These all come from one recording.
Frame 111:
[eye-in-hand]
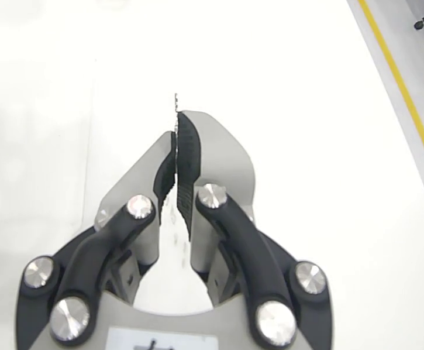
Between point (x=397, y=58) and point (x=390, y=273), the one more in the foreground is point (x=390, y=273).
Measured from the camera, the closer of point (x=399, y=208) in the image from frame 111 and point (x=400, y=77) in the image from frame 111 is point (x=399, y=208) in the image from frame 111.
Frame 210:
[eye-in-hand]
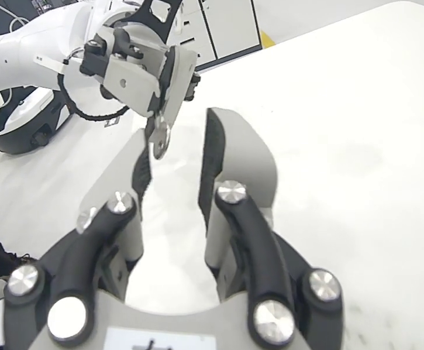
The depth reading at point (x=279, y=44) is 58.0 centimeters.
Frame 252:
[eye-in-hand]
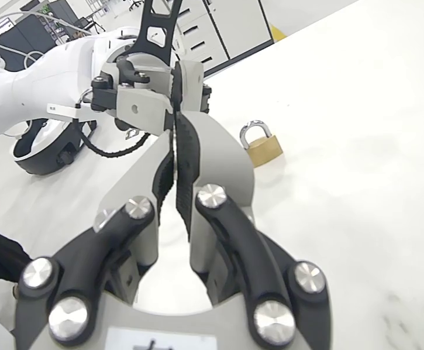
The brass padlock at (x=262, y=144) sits 35.8 centimeters from the camera.
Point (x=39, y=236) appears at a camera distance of 168.0 centimeters.
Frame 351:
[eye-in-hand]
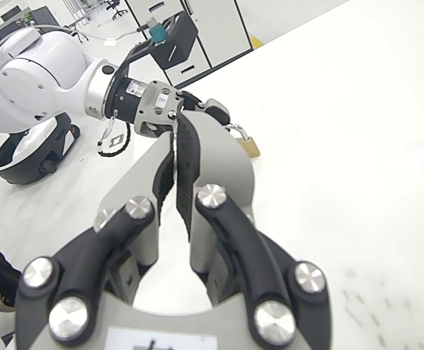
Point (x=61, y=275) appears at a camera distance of 7.0 centimeters.
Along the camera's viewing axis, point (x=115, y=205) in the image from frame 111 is 8.7 centimeters out.
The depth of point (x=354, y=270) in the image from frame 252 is 25.2 centimeters.
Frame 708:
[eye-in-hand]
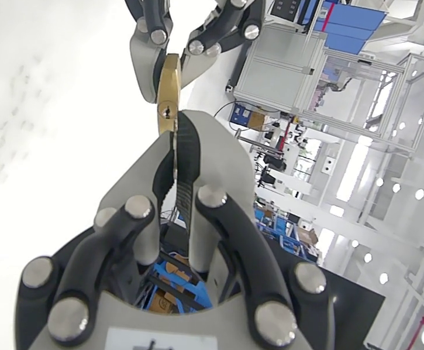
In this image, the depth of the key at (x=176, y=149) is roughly 11.6 centimeters.
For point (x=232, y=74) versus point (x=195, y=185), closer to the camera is point (x=195, y=185).
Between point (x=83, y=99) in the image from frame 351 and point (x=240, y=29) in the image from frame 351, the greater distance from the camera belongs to point (x=240, y=29) in the image from frame 351.
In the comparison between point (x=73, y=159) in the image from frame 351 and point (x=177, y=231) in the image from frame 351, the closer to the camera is point (x=177, y=231) in the image from frame 351.
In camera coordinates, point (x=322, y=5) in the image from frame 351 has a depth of 251.1 centimeters.
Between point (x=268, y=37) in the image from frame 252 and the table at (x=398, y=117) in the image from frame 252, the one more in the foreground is the table at (x=398, y=117) in the image from frame 252.
